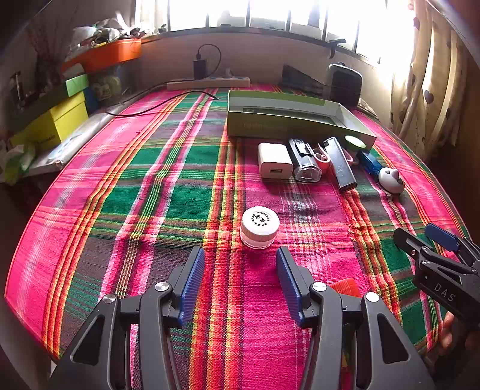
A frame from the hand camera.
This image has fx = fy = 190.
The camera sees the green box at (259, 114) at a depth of 21.1 cm.
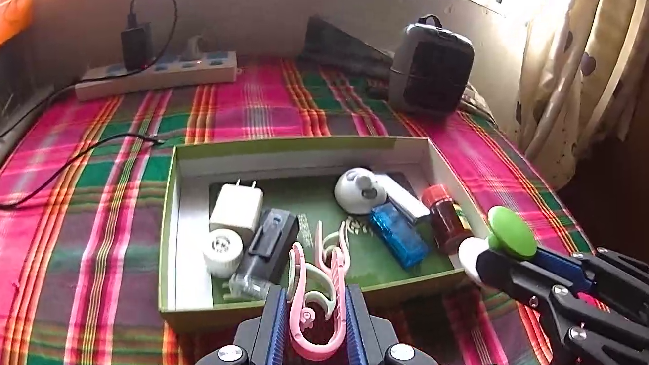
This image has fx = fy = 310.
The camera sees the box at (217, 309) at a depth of 14.6 cm.
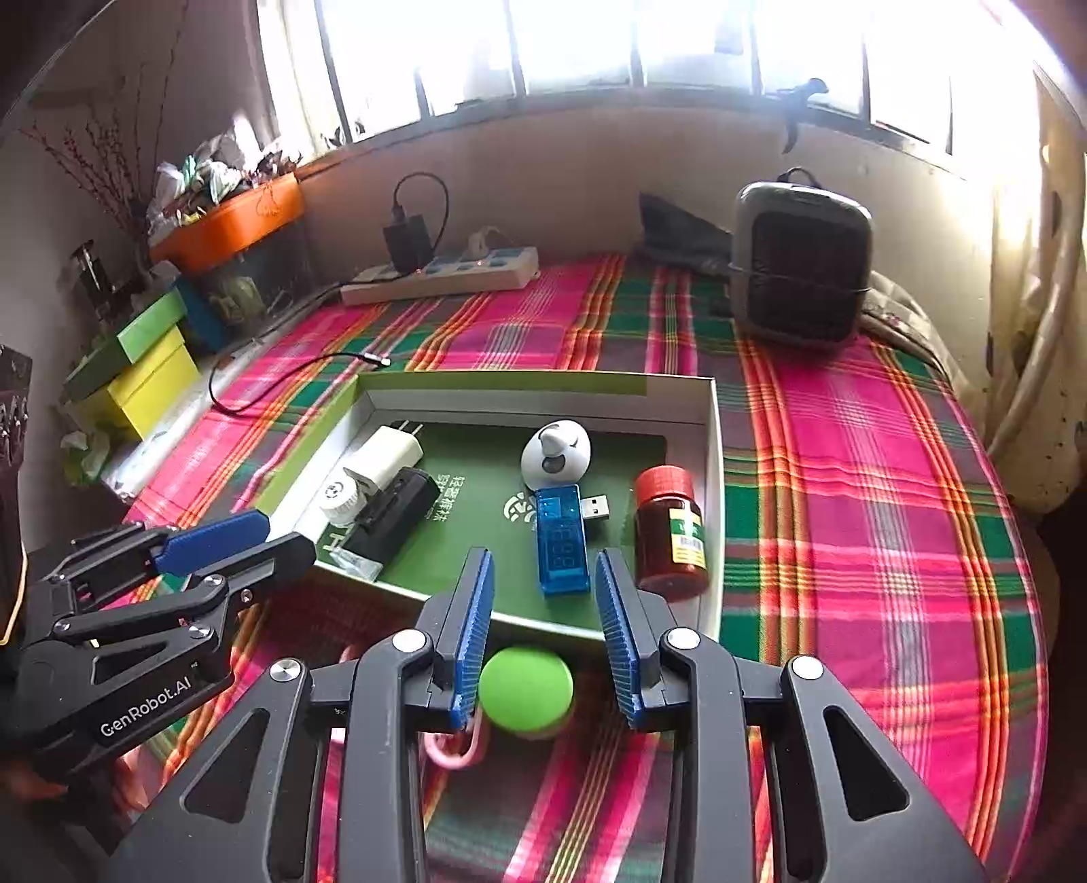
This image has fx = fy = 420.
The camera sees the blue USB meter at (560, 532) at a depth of 18.6 cm.
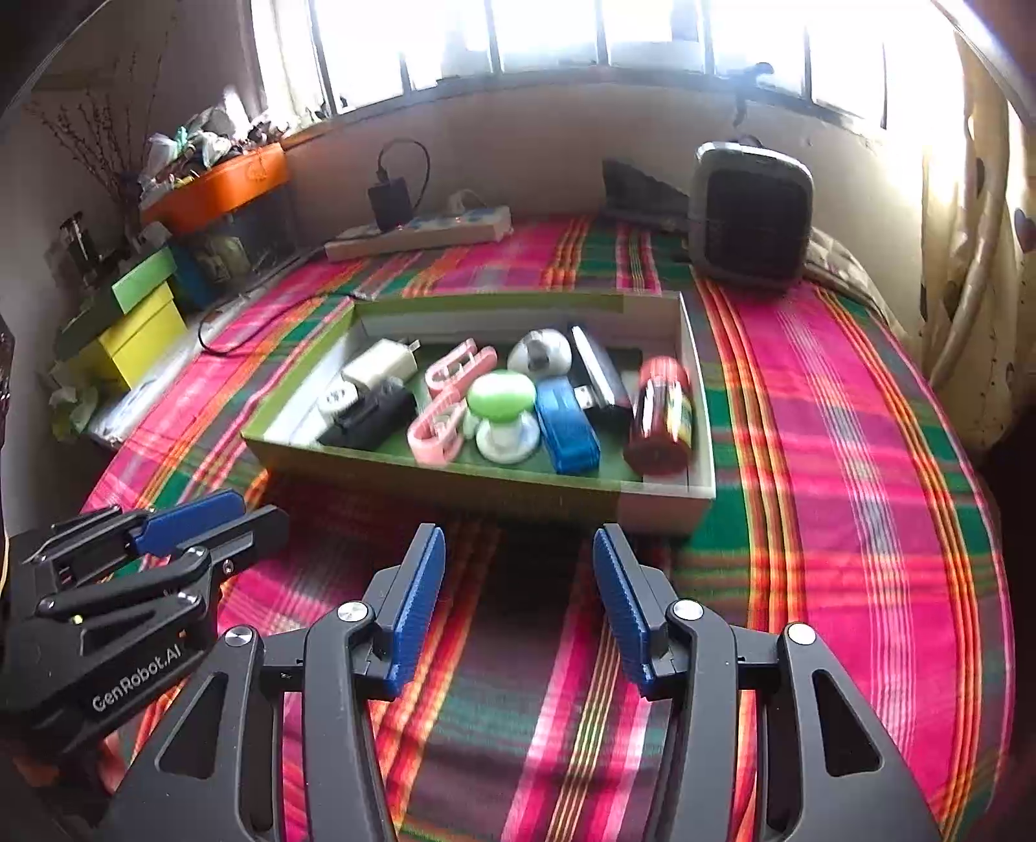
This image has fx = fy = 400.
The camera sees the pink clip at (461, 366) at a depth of 23.3 cm.
